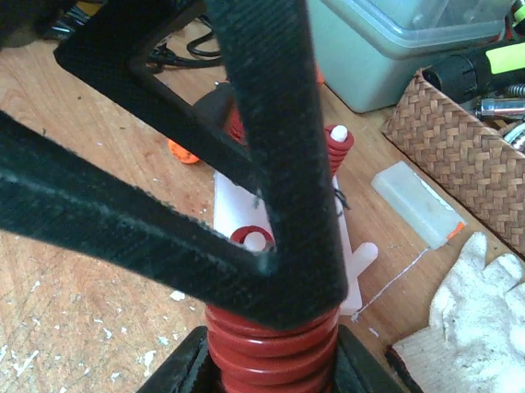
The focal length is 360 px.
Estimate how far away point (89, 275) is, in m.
0.260
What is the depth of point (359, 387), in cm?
6.2
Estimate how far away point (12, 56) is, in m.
0.365
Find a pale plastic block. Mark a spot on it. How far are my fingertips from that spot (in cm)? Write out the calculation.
Where the fingertips would meet: pixel (273, 342), depth ≈ 9.6 cm
Pale plastic block: pixel (413, 198), depth ≈ 37.1 cm
Ahead = object depth − fingertip depth = 37.1 − 9.6 = 27.5 cm
Right of the fingertips ≈ 14.8 cm
Down from the fingertips ≈ -5.5 cm
Total distance = √(ahead² + right² + down²) = √(27.5² + 14.8² + (-5.5)²) = 31.7 cm
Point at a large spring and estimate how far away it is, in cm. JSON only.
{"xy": [274, 384], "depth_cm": 7.0}
